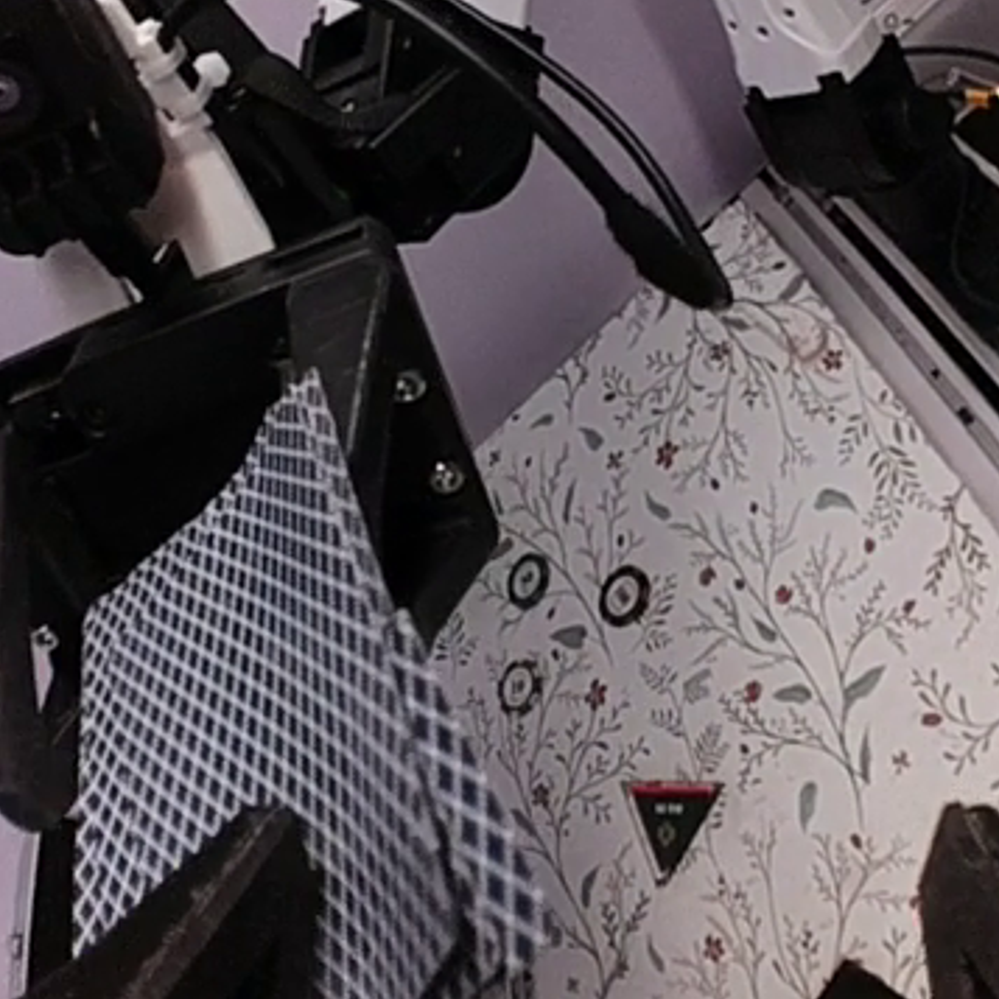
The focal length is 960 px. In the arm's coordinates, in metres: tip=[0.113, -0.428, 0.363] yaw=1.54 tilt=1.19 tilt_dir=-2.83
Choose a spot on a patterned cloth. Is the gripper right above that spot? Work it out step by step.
Patterned cloth: pixel (258, 670)
Going straight down, the gripper lands at: (616, 860)
Gap right in the picture ~ -0.039 m
Gap up in the picture ~ 0.023 m
Picture right, in the arm's axes = (cos(yaw), sin(yaw)) = (cos(1.54), sin(1.54)) = (0.031, 1.000)
Picture up, in the arm's axes = (-sin(yaw), cos(yaw)) = (-1.000, 0.031)
Move = gap right * picture right + gap up * picture up = -0.039 * (0.031, 1.000) + 0.023 * (-1.000, 0.031) = (-0.024, -0.038) m
New position = tip + move = (0.113, -0.428) + (-0.024, -0.038) = (0.089, -0.466) m
Length of the move = sqrt((-0.024)**2 + (-0.038)**2) = 0.045 m
Lined up (within 0.02 m)? 0.045 >= 0.02, so no
